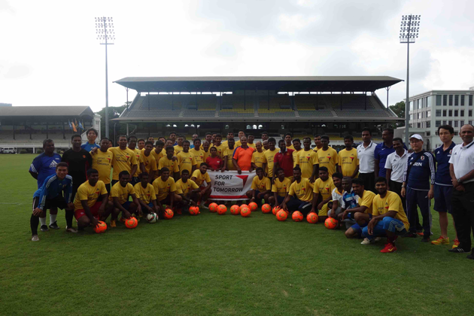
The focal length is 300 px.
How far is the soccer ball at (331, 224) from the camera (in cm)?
630.5
